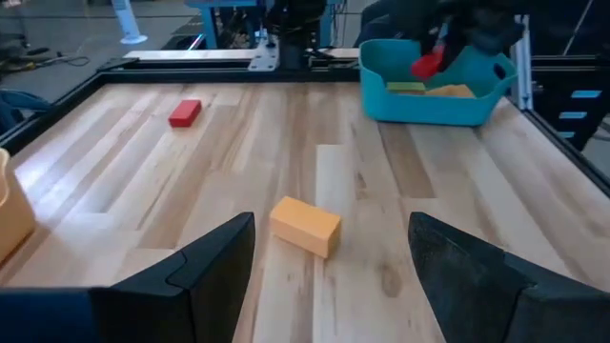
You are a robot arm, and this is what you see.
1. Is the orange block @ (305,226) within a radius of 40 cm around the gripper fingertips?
Yes.
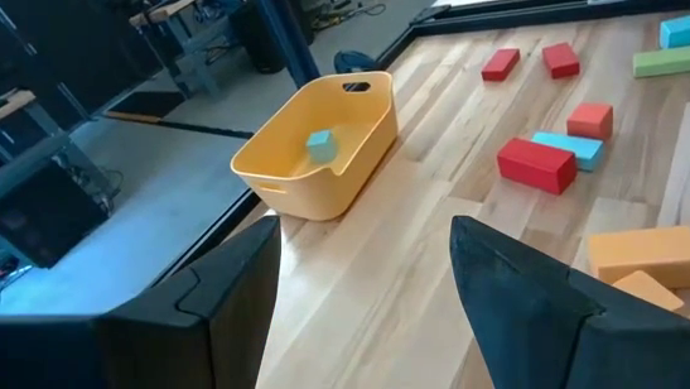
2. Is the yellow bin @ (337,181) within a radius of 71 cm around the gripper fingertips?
Yes.
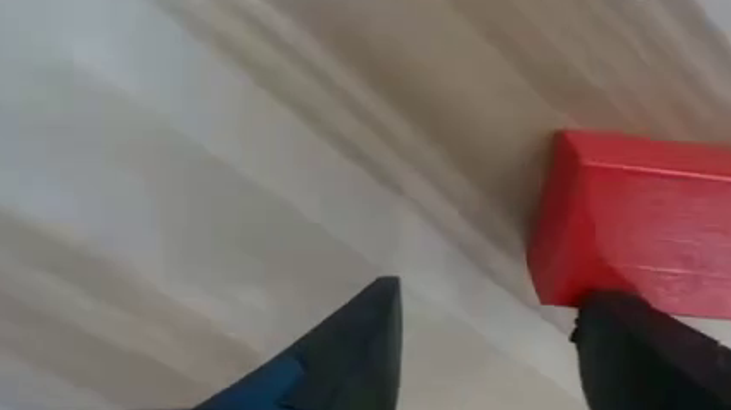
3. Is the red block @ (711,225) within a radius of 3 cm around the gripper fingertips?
No.
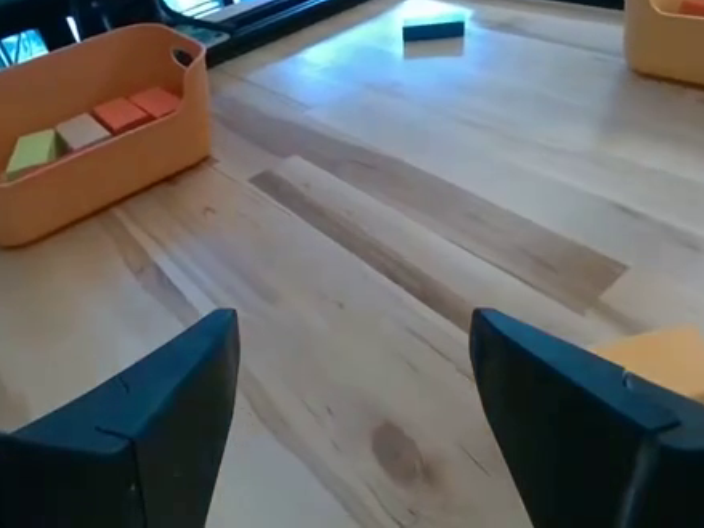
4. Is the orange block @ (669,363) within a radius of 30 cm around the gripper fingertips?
Yes.
